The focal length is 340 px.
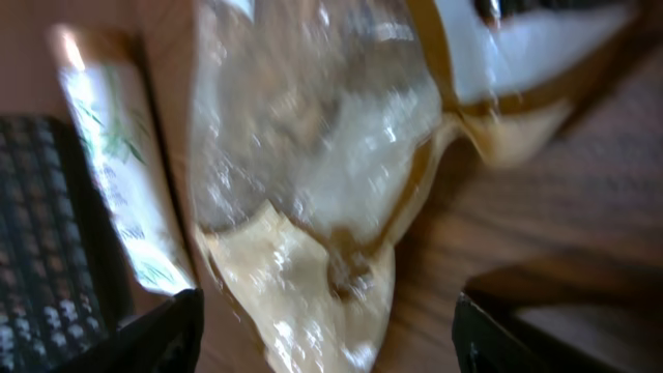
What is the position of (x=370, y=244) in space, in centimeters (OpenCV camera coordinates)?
(1.4, 1.9, 11.1)

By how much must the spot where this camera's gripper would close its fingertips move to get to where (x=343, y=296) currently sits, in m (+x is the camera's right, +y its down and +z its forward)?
(0.005, 0.006, 0.027)

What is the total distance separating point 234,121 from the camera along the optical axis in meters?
0.164

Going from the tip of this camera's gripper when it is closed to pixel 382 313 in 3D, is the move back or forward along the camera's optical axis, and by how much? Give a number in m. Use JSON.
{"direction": "forward", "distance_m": 0.021}

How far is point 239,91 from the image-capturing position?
0.517ft

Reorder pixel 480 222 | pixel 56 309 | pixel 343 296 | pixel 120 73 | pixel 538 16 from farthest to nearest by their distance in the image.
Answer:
pixel 56 309 > pixel 120 73 > pixel 343 296 > pixel 480 222 > pixel 538 16

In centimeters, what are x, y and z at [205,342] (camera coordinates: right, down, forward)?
(-10.2, 13.1, 27.7)

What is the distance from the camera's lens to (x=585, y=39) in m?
0.065

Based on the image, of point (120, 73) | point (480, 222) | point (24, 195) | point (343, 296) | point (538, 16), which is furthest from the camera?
point (24, 195)

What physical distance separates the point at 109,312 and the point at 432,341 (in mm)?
565

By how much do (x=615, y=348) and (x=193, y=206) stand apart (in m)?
0.217

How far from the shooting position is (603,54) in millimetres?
64

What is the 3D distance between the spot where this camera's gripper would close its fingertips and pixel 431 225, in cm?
3.9

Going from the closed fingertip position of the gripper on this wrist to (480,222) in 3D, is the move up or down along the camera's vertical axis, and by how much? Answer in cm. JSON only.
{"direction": "up", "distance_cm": 2.5}

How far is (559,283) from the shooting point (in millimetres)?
78

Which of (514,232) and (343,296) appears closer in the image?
(514,232)

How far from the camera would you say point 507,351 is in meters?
0.067

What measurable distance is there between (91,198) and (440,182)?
54.2 cm

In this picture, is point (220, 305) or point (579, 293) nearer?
point (579, 293)

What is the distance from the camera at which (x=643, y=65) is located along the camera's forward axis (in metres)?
0.061

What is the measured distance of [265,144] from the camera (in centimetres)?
14.6

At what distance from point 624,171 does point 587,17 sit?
31mm

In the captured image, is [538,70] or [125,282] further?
[125,282]

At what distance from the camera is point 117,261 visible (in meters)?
0.496

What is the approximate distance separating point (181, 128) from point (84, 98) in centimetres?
6.1

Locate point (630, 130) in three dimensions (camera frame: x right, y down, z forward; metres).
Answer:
(0.058, -0.011, 0.064)

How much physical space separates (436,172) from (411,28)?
0.039 m
